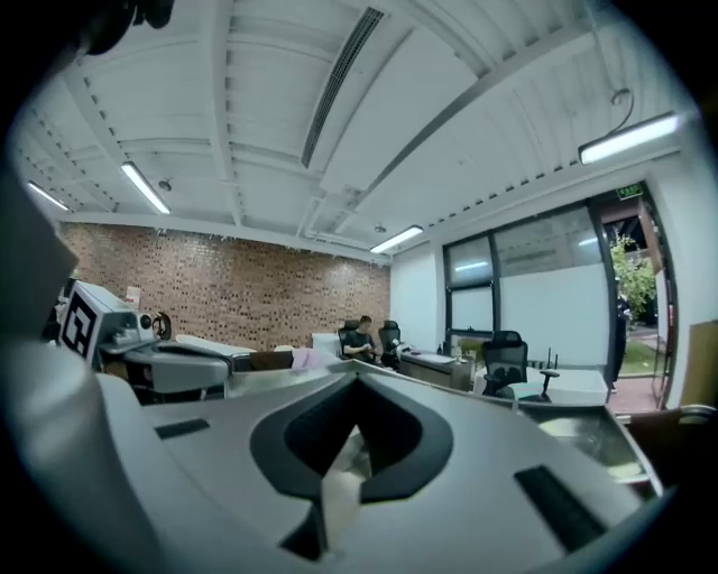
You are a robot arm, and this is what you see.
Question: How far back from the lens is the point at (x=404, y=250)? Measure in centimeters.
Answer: 406.8

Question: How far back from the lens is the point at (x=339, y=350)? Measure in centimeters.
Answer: 350.4

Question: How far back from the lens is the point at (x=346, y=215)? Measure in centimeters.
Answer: 285.6

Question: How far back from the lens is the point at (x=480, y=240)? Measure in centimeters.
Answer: 266.0

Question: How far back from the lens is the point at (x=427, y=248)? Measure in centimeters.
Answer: 340.6

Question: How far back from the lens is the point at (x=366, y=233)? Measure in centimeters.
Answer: 374.8

